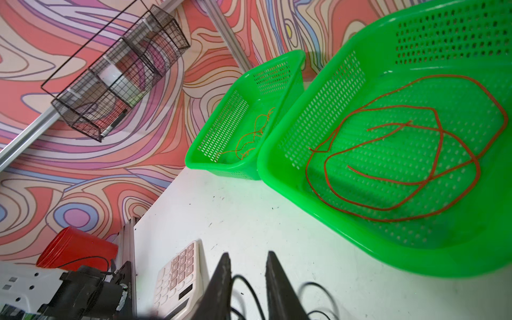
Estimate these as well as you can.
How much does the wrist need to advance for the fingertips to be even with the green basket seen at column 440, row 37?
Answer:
29 centimetres
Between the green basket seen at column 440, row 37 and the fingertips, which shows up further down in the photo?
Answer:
the fingertips
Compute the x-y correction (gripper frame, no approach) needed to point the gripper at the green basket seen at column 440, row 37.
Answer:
right: 32 centimetres; up: 12 centimetres
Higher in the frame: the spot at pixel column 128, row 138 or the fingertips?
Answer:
the spot at pixel column 128, row 138
